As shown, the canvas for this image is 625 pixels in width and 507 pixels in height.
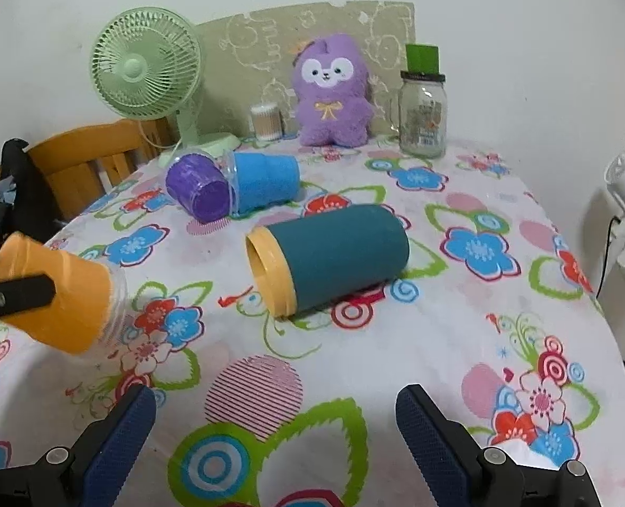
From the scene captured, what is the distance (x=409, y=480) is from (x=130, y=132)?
847mm

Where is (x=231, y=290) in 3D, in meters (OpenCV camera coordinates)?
(-0.065, 0.029, 0.256)

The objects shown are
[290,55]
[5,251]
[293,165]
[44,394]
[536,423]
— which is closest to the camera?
[5,251]

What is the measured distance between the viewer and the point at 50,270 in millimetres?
135

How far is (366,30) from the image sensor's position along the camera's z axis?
0.51 metres

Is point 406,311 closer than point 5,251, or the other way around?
point 5,251

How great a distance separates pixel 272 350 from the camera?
203mm

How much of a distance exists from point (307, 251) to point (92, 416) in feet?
0.60

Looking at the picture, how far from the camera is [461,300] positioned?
0.23 m

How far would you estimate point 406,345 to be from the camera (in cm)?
19.8

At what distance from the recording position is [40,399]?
0.540 ft

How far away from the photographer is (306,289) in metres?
0.20

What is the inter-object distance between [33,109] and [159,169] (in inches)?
26.73

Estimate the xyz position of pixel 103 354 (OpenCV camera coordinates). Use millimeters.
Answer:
(-161, 75, 204)

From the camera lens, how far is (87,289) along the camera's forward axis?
153mm

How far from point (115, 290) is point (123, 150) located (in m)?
0.72

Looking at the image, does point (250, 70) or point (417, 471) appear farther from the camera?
point (250, 70)

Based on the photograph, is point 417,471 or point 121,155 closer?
point 417,471

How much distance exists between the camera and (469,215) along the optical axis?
335 millimetres

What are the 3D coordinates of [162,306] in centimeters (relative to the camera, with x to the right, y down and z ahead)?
(-12.4, 4.2, 24.6)

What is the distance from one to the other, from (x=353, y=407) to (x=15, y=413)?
0.857 feet

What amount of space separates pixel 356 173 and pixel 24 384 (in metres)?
0.46

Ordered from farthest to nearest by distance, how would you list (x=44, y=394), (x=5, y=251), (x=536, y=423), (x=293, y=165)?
(x=293, y=165)
(x=44, y=394)
(x=536, y=423)
(x=5, y=251)
